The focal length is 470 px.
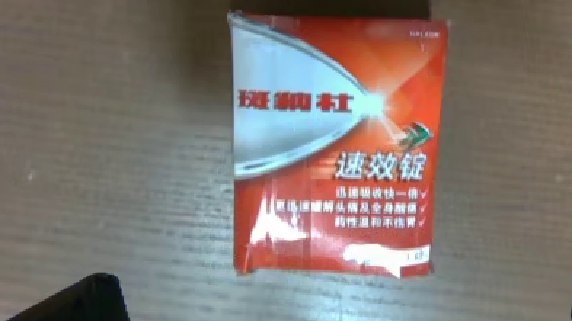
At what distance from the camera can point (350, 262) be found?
0.522 ft

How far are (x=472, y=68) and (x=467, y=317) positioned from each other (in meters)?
0.109

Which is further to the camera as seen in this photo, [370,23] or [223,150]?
[223,150]

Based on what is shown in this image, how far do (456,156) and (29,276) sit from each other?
0.587 ft

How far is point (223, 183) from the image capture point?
19.2cm

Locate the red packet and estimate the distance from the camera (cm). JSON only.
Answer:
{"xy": [338, 143], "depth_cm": 14.9}

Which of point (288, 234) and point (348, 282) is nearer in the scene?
point (288, 234)

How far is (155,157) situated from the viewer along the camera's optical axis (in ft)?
0.624

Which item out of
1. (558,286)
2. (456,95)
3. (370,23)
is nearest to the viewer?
(370,23)

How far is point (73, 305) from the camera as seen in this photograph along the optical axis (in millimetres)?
85

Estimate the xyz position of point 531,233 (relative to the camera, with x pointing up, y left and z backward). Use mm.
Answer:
(-31, -105, -194)

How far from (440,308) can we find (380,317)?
0.087 ft

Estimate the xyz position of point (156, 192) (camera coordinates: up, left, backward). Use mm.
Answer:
(-12, 50, -194)

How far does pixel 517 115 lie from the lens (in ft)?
0.594

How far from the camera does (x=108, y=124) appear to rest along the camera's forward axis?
18.7 cm

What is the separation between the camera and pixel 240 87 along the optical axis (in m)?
0.149

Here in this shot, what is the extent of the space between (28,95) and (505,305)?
21.3 centimetres

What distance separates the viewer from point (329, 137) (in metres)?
0.149
